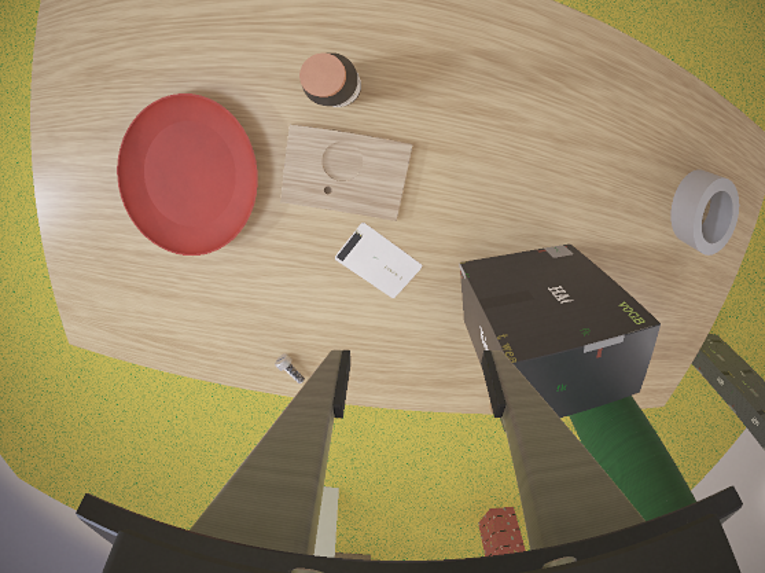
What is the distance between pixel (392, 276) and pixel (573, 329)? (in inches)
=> 8.4
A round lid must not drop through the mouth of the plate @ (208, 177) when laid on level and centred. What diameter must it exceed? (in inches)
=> 7.0
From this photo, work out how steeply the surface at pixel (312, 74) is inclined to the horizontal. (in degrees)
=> 0
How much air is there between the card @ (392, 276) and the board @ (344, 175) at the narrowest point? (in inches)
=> 0.4
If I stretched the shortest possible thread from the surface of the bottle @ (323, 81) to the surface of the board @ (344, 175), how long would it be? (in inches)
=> 0.9
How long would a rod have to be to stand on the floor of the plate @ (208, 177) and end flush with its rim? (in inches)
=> 0.6
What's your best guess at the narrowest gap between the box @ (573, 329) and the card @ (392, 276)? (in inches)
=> 1.7
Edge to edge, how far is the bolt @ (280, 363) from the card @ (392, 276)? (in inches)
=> 5.8
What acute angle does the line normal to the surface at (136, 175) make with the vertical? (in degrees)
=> 21
